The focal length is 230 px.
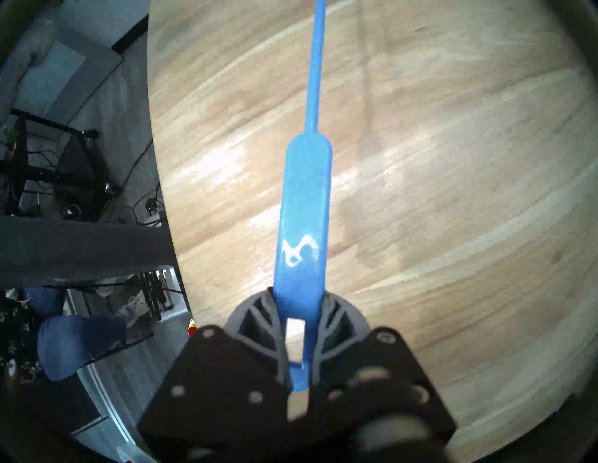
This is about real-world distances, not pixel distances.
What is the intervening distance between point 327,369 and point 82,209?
1.66 metres

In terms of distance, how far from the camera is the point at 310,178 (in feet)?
0.37

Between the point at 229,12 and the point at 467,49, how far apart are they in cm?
27.1

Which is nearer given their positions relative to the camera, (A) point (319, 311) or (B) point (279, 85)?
(A) point (319, 311)

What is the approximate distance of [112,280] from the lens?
1136 mm

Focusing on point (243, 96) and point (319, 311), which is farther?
point (243, 96)

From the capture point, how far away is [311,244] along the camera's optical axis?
10.9cm

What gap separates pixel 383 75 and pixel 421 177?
0.10 metres

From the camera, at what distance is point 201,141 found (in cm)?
23.2

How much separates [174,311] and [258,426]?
0.82m

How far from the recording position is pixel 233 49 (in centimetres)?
22.8

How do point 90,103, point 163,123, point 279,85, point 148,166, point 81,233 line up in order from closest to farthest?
1. point 279,85
2. point 163,123
3. point 81,233
4. point 148,166
5. point 90,103

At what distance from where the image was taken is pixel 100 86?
4.788 feet

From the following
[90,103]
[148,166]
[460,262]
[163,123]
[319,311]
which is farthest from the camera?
[90,103]

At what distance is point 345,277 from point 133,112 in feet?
5.76

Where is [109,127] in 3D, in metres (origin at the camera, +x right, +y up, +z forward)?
(-1.304, 0.696, 1.372)

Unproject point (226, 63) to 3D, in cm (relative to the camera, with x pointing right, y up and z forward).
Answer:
(-7.6, 18.0, 22.9)

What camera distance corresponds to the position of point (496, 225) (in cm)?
15.9

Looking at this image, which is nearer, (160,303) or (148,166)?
(160,303)

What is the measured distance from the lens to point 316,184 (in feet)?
0.37

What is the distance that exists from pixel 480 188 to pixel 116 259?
0.53 meters

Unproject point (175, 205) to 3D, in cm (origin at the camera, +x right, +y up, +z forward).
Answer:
(-13.0, 2.3, 23.7)

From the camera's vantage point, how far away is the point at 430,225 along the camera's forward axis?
0.567ft
